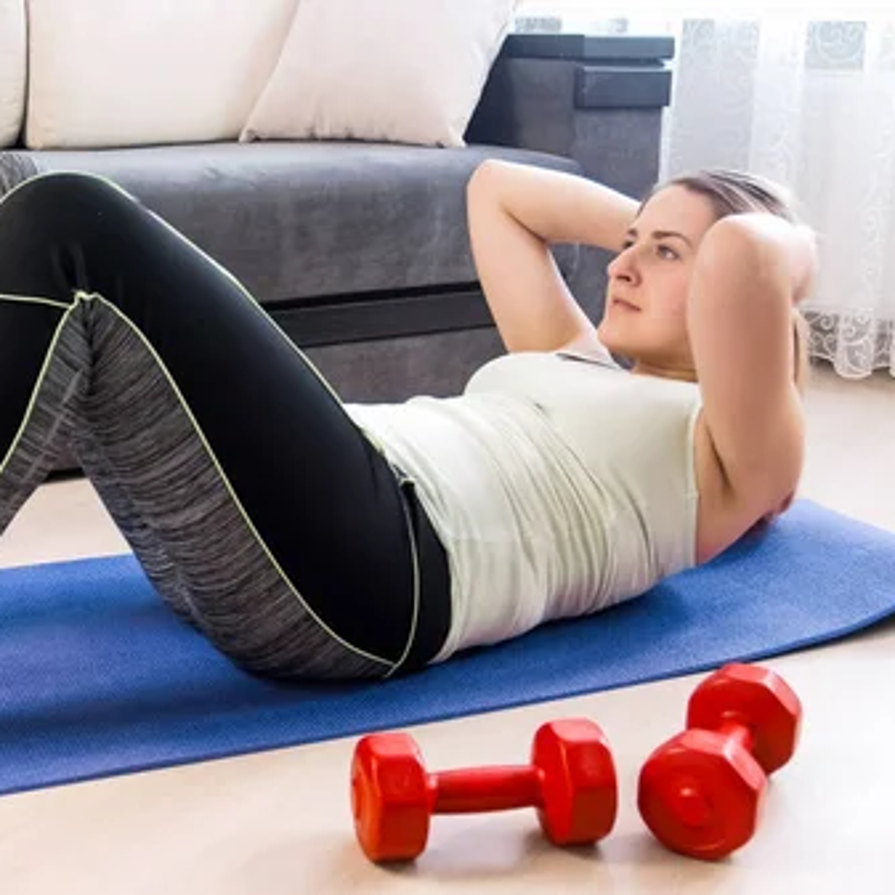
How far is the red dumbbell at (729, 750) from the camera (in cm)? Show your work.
Edges: (762, 666), (670, 851)
Actual span ≈ 17.8 cm
Span in pixels = √((762 − 670)² + (851 − 666)²) = 207 px
Focal length ≈ 1490 px
Distance = focal length × actual span ÷ span in pixels = 1490 × 17.8 ÷ 207 = 128.1 cm
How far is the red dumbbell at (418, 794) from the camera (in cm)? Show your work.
Edges: (350, 802), (616, 777)
Actual span ≈ 22.8 cm
Span in pixels = √((616 − 350)² + (802 − 777)²) = 267 px
Distance = focal length × actual span ÷ span in pixels = 1490 × 22.8 ÷ 267 = 127.2 cm
